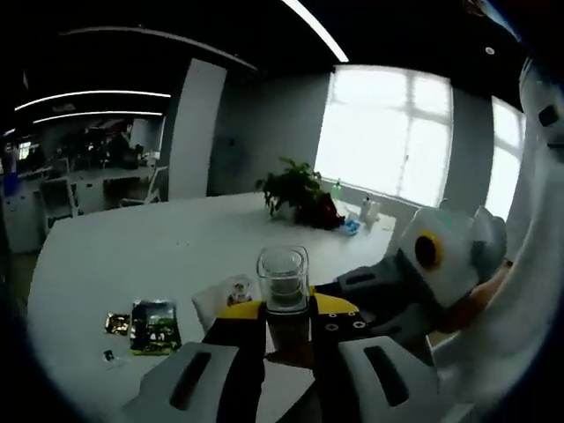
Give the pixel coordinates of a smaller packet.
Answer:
(116,323)

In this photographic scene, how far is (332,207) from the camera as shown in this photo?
1094 millimetres

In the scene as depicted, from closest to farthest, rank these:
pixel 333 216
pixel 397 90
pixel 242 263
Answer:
pixel 242 263 < pixel 333 216 < pixel 397 90

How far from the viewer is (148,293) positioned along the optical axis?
13.82 inches

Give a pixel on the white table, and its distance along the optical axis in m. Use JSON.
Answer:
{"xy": [132, 256], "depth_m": 0.460}

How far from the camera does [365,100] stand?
2.020 m

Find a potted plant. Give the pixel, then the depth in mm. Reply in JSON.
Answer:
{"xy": [295, 189], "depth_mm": 983}

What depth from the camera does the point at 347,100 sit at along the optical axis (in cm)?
215.4

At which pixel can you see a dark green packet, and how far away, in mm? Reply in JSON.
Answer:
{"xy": [154, 324], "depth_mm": 270}

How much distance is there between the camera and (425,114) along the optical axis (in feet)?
5.234

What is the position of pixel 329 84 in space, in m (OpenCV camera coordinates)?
(0.632, -1.863, 2.219)

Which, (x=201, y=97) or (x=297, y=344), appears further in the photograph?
(x=201, y=97)

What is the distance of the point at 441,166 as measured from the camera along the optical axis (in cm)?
161.3

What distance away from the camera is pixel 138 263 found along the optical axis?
0.441 metres

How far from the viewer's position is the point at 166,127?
7.633 feet

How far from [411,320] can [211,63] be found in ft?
11.475

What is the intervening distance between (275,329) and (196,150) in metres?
3.101

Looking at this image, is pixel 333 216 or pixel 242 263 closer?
pixel 242 263

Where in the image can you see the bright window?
(383, 132)

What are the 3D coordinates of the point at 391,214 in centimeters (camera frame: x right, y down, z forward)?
(129.5, 3.7, 202.8)

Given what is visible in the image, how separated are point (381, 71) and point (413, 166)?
1391 millimetres

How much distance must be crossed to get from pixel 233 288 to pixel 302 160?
8.396ft
